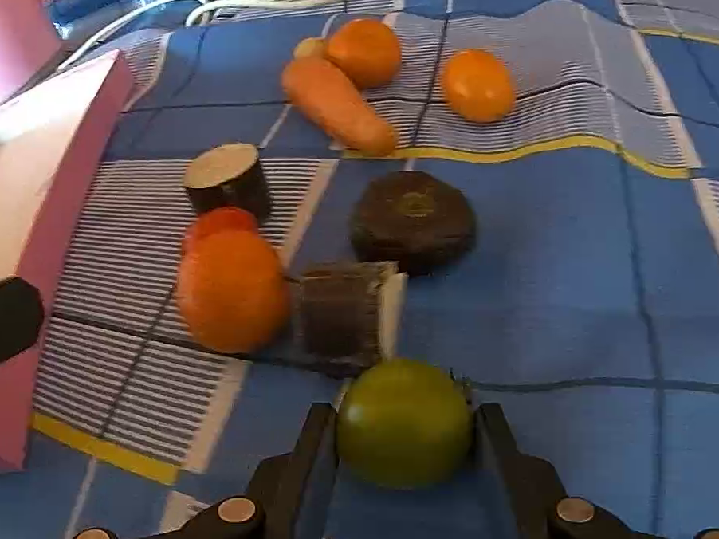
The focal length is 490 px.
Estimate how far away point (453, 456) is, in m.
0.109
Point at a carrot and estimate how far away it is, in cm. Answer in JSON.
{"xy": [339, 104], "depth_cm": 21.4}
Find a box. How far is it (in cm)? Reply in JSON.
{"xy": [9, 224], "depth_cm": 22.3}
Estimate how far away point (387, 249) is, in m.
0.157
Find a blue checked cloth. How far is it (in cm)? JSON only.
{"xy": [694, 288], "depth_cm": 14.8}
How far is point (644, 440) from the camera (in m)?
0.115
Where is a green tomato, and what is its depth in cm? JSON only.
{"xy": [405, 421], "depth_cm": 10.7}
